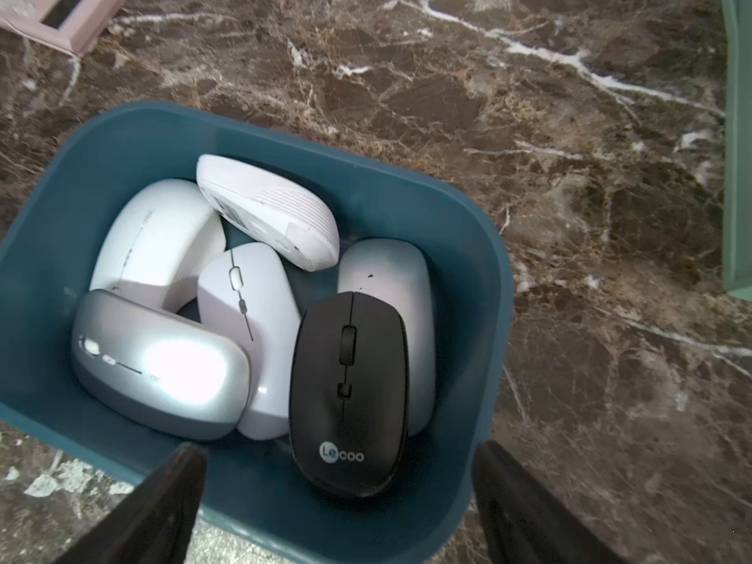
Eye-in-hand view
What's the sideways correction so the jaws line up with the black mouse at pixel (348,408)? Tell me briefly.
Around 6 millimetres right.
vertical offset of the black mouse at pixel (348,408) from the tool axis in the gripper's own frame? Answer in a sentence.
For the arm to point straight at the black mouse at pixel (348,408), its up/down shift in the tool frame is 24 millimetres down.
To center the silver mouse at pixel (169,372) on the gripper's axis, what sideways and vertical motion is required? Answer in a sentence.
Move the gripper 84 millimetres left and 21 millimetres down.
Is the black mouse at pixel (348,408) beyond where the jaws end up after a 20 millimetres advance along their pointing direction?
Yes
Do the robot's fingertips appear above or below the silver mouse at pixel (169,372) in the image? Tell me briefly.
The robot's fingertips appear below the silver mouse at pixel (169,372) in the image.
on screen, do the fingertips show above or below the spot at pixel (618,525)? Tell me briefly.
The fingertips appear above the spot at pixel (618,525) in the photo.
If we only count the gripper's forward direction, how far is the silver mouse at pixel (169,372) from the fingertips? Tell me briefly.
61 millimetres in the pointing direction.
